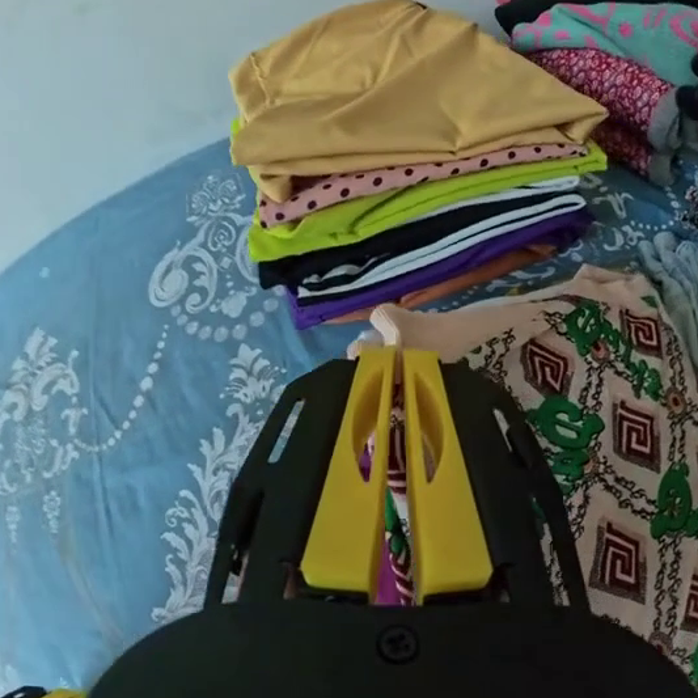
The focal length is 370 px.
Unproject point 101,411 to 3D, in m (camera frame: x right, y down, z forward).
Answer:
(-0.407, 0.096, 0.525)

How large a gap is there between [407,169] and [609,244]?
0.36 m

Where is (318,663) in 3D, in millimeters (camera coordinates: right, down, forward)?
(-6, 45, 42)

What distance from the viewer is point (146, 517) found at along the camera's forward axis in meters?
0.43

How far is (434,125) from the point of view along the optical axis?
0.33 metres

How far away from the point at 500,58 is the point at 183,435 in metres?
0.68

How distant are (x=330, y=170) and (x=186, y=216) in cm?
49.1

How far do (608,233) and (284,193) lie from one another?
1.581 ft

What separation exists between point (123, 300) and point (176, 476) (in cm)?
36.3

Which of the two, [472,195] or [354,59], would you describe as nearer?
[472,195]

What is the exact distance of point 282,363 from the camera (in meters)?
0.49

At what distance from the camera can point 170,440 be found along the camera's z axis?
1.543ft

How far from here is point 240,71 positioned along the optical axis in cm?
47.7

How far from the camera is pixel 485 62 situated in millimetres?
388

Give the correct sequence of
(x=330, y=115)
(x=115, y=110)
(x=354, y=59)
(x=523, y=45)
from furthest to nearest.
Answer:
(x=115, y=110), (x=523, y=45), (x=354, y=59), (x=330, y=115)

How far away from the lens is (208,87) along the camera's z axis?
0.71 metres

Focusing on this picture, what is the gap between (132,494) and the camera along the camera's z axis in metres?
0.45

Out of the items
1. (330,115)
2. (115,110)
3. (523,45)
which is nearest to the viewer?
(330,115)

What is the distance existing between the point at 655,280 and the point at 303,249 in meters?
0.47

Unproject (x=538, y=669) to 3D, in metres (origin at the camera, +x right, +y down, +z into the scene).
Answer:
(0.026, 0.047, 0.036)

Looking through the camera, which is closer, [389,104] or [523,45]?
[389,104]

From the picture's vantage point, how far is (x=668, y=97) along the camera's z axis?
1.229 feet

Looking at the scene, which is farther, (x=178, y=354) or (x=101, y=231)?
(x=101, y=231)
